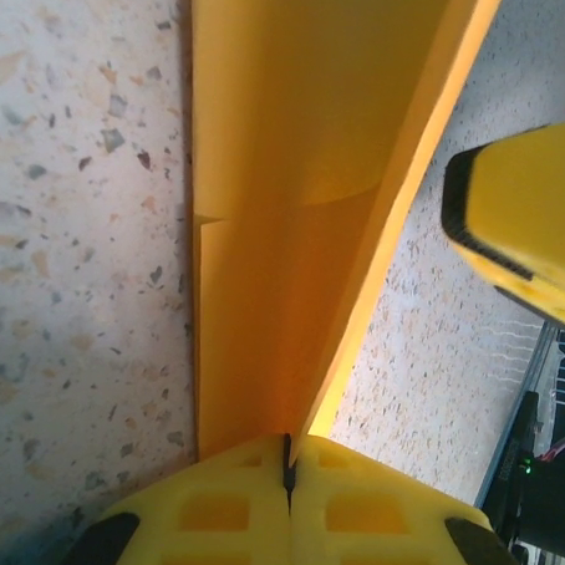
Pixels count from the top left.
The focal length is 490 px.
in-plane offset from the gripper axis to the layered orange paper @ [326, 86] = right: 6 millimetres, up: 65 millimetres
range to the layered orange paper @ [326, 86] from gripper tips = 69 millimetres
